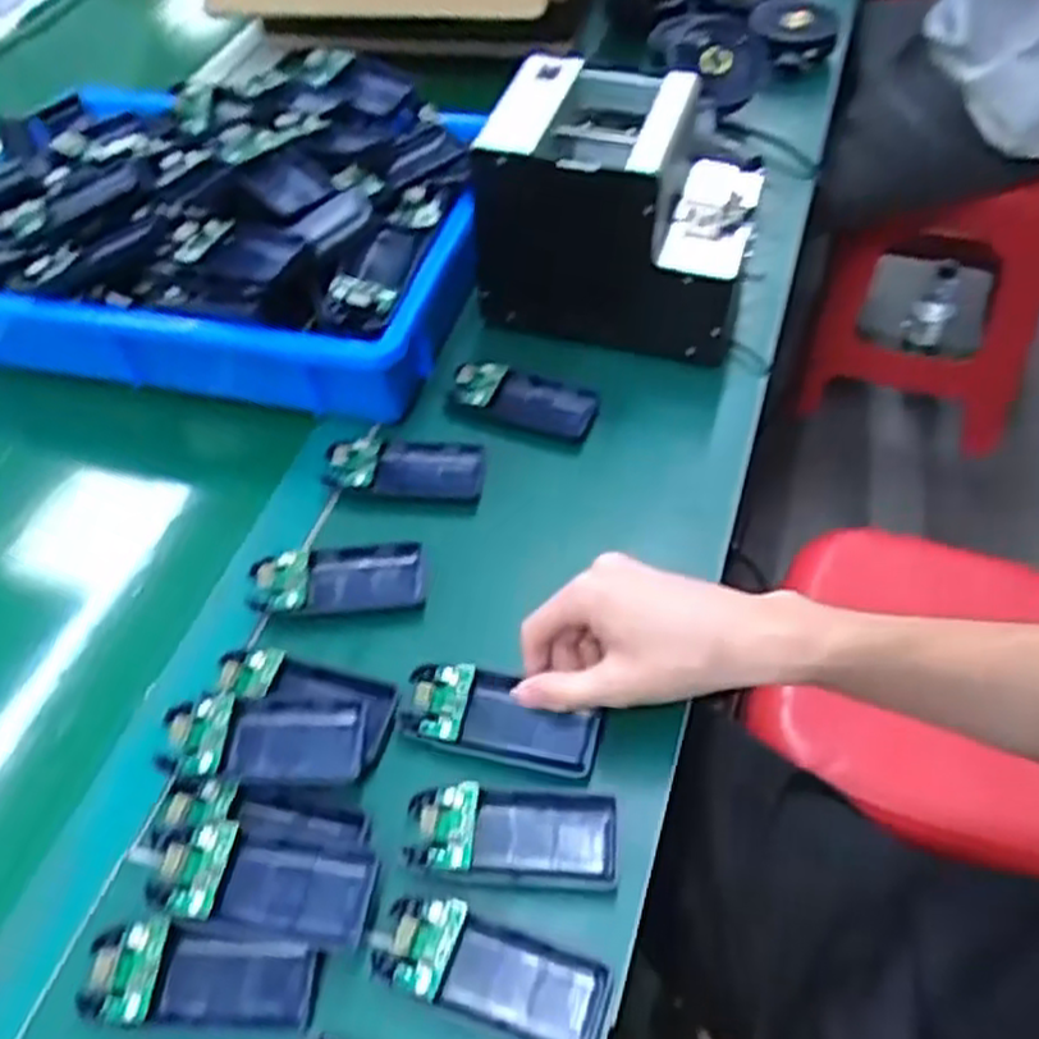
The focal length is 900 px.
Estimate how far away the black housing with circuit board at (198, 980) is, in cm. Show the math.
Edges: (87, 971), (319, 976)
Real size ≈ 10.2 cm
Apparent size = sqrt((319 - 87)^2 + (976 - 971)^2) = 232 px
Distance from the camera = focal length * real size / apparent size = 900 * 10.2 / 232 = 39.6 cm
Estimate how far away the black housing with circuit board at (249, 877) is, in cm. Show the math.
Edges: (155, 860), (371, 904)
Real size ≈ 10.2 cm
Apparent size = sqrt((371 - 155)^2 + (904 - 860)^2) = 220 px
Distance from the camera = focal length * real size / apparent size = 900 * 10.2 / 220 = 41.7 cm
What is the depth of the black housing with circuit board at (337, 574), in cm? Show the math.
Edges: (252, 588), (424, 574)
Real size ≈ 10.2 cm
Apparent size = sqrt((424 - 252)^2 + (588 - 574)^2) = 173 px
Distance from the camera = focal length * real size / apparent size = 900 * 10.2 / 173 = 53.1 cm
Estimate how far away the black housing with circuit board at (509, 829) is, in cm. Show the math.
Edges: (410, 823), (617, 847)
Real size ≈ 10.0 cm
Apparent size = sqrt((617 - 410)^2 + (847 - 823)^2) = 208 px
Distance from the camera = focal length * real size / apparent size = 900 * 10.0 / 208 = 43.3 cm
